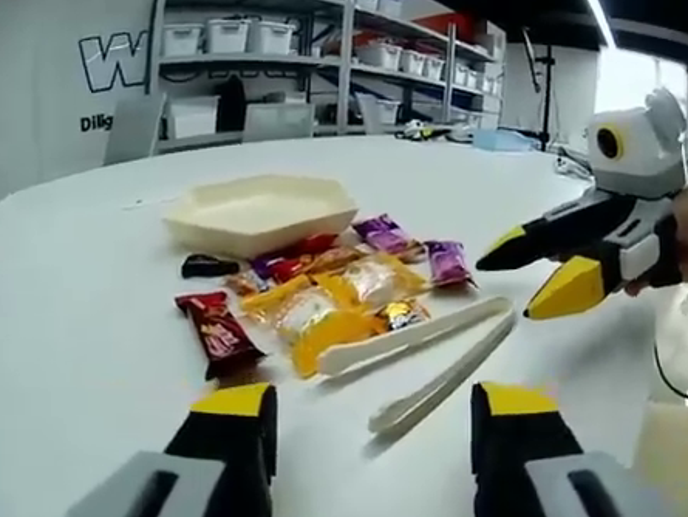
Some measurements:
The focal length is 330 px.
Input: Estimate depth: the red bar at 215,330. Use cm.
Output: It's roughly 17.3 cm from the lens.
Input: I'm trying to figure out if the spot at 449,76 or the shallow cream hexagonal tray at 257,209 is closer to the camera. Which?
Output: The shallow cream hexagonal tray at 257,209 is the nearer one.
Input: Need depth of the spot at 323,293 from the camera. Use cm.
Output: I'd say 20.8 cm.
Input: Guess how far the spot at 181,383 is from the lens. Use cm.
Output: It's 15.1 cm away.
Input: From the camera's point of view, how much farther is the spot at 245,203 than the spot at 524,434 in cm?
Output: That's about 34.3 cm.
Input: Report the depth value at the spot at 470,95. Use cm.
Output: 380.6 cm from the camera.
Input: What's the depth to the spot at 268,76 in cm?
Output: That's 255.6 cm.
